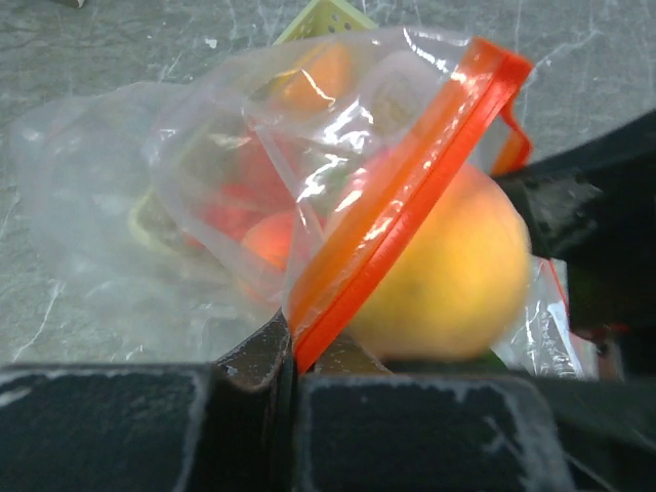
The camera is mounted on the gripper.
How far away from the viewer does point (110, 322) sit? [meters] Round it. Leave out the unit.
0.37
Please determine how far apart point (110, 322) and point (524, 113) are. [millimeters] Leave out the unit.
534
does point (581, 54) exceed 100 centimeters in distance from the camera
No.
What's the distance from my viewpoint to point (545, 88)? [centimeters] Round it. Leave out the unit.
53
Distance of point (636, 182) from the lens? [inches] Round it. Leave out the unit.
6
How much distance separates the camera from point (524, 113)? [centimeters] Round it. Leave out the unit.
51
